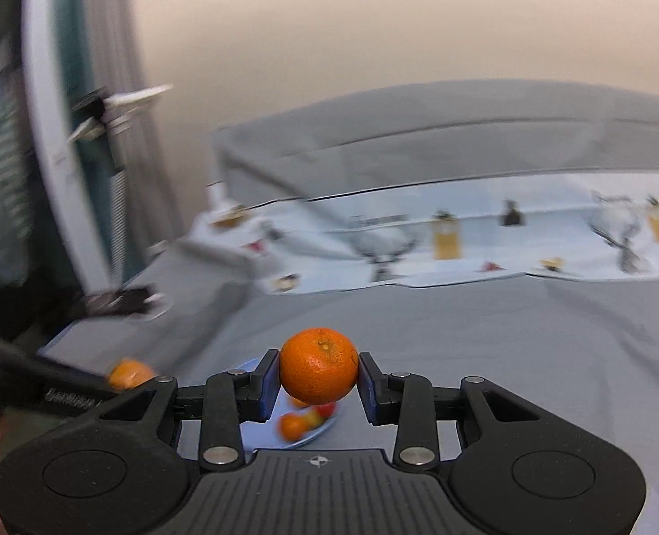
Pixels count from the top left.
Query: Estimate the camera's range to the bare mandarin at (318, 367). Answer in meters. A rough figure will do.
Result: 0.12 m
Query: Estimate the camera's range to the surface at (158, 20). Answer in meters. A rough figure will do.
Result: 0.87 m
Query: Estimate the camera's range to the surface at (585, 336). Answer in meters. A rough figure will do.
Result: 0.43 m
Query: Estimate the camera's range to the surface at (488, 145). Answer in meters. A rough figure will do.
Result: 0.67 m
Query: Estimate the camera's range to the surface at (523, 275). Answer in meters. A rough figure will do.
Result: 0.61 m
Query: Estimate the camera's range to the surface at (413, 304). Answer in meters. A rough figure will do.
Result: 0.64 m
